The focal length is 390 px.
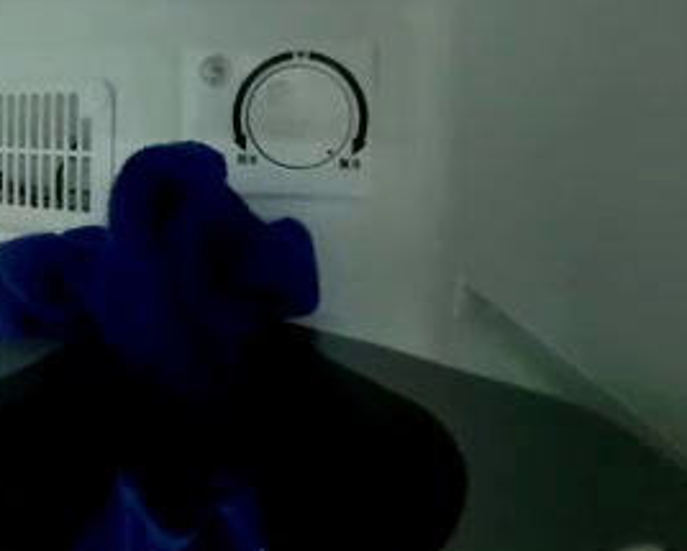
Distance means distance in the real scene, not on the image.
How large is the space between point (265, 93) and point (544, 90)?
0.081 meters

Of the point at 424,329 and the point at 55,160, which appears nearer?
the point at 55,160

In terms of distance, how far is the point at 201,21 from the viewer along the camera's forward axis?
0.102 metres

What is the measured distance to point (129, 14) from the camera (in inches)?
3.74

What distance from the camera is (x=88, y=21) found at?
0.304 feet

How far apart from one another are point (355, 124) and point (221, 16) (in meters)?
0.058

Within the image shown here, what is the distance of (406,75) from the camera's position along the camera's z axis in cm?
12.2

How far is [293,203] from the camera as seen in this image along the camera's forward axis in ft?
0.436

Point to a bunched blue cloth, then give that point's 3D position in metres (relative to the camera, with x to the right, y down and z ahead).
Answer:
(175, 280), at (-0.036, 0.003, 0.083)

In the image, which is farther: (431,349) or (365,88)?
(431,349)

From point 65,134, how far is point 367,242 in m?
0.117

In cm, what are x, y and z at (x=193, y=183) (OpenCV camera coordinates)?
(-3.4, -2.1, 8.5)

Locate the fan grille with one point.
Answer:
[14,152]

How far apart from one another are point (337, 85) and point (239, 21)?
39 mm

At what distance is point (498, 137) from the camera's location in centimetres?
10.5

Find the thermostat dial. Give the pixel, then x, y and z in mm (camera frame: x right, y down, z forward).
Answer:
[303,116], at (-11, -51, 122)

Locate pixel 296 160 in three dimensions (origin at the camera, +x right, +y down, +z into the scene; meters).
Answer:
(-0.015, -0.038, 0.127)

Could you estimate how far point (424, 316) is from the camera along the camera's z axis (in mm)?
151

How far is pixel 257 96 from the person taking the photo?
11.7cm
